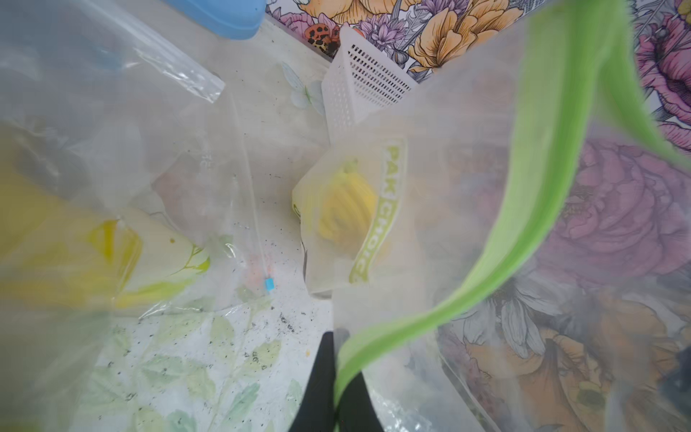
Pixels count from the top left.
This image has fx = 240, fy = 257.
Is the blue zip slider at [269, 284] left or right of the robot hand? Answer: left
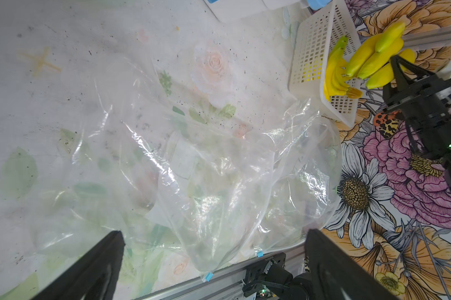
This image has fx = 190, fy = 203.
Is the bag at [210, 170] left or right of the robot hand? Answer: left
